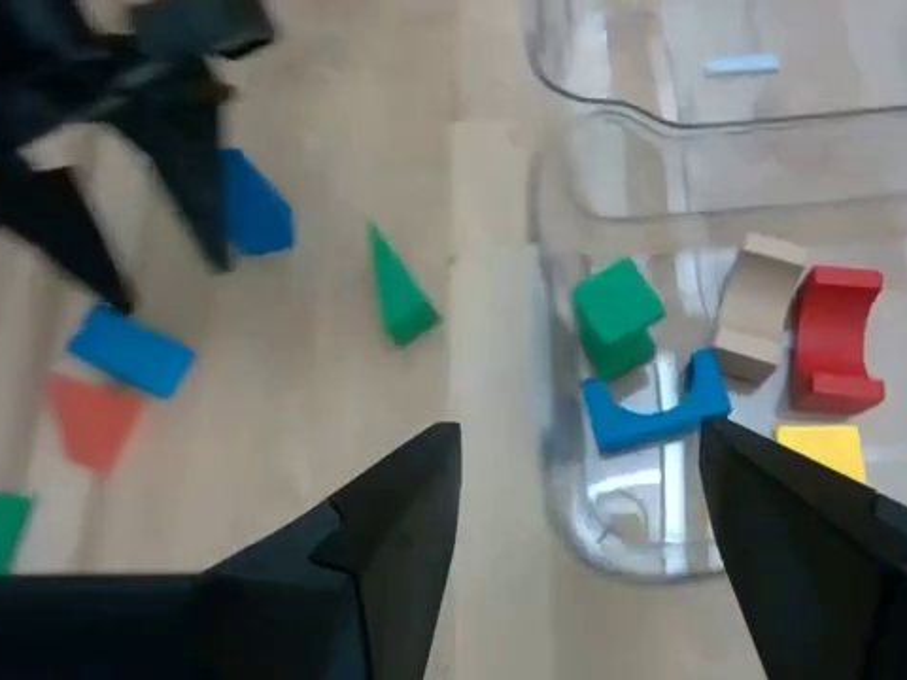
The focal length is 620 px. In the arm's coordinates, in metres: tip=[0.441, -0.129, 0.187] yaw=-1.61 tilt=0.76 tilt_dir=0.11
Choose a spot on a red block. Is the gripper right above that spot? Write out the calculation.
Red block: at (838, 388)
Where the gripper would land: (596, 536)
Offset right in the picture ≈ 0.102 m
Offset up in the picture ≈ 0.056 m
Picture right, in the arm's axes = (cos(yaw), sin(yaw)) = (cos(-1.61), sin(-1.61)) = (-0.039, -0.999)
Picture up, in the arm's axes = (-sin(yaw), cos(yaw)) = (0.999, -0.039)
Move = offset right · picture right + offset up · picture up = 0.102 · (-0.039, -0.999) + 0.056 · (0.999, -0.039) = (0.052, -0.104) m
Goal = tip + move = (0.441, -0.129) + (0.052, -0.104) = (0.493, -0.233) m
Distance to move = √(0.052² + (-0.104)²) = 0.116 m
Lined up (within 0.02 m)? 0.116 ≥ 0.02, so no
